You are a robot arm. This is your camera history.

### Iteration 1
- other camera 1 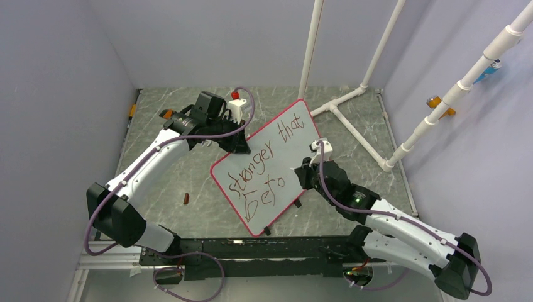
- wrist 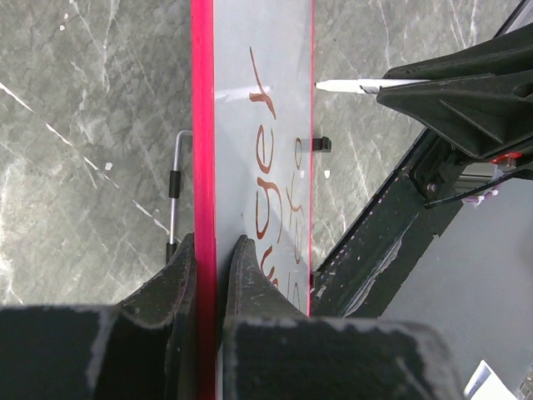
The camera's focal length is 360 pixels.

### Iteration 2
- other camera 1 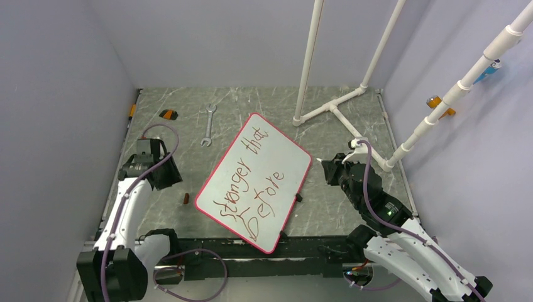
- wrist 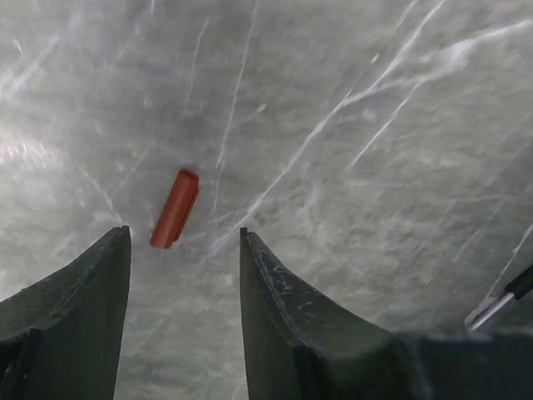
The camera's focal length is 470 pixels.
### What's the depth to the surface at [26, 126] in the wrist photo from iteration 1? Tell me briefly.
28.2 cm.

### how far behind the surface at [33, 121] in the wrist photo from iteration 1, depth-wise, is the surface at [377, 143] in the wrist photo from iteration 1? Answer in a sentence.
It's 18.2 cm deeper.

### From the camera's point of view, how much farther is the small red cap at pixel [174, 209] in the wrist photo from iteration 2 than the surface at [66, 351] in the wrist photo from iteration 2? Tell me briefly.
Something like 15.6 cm.

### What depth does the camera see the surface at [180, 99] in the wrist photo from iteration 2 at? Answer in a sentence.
The surface at [180, 99] in the wrist photo from iteration 2 sits about 21.8 cm away.

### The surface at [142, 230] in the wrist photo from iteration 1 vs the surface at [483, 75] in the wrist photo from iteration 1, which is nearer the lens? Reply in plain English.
Looks like the surface at [483, 75] in the wrist photo from iteration 1.

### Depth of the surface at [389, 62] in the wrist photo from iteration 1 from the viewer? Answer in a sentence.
The surface at [389, 62] in the wrist photo from iteration 1 sits about 46.4 cm away.

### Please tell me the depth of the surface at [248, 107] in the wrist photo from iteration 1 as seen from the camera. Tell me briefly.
Depth: 15.3 cm.

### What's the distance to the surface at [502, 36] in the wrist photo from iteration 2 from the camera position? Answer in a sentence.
It's roughly 25.6 cm from the lens.

